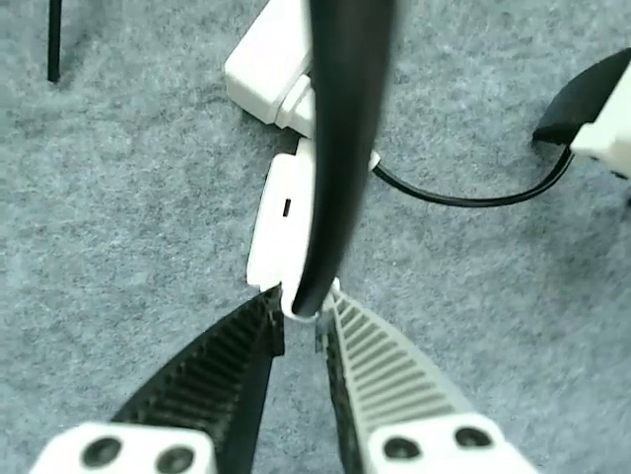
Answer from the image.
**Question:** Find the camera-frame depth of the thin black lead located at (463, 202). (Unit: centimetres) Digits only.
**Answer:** 18.4

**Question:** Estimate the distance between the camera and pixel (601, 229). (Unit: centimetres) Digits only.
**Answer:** 19.5

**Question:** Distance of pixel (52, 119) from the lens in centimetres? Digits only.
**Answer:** 16.0

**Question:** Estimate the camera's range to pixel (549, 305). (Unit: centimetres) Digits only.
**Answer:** 19.8

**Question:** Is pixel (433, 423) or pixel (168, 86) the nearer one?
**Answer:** pixel (433, 423)

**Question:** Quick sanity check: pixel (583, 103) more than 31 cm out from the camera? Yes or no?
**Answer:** No.

